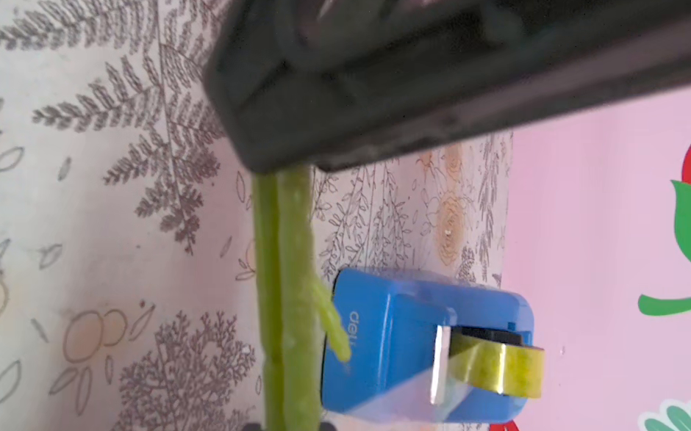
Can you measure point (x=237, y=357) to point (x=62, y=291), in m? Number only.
0.064

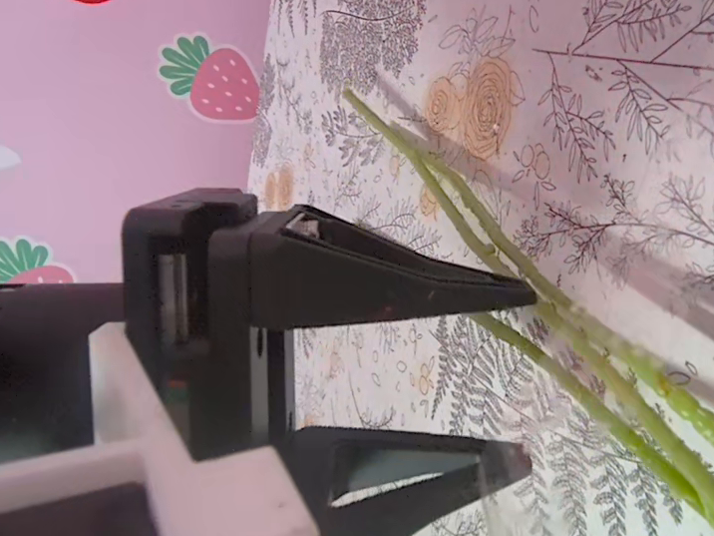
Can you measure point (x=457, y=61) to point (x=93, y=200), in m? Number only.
0.465

